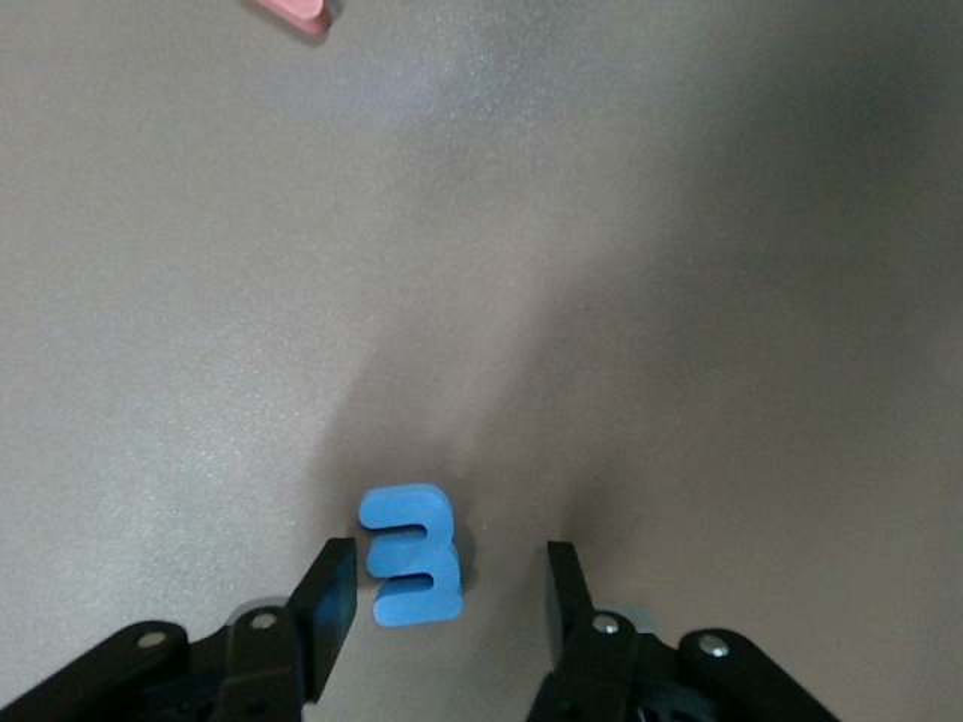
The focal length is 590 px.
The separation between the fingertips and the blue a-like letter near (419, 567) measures 17 mm.
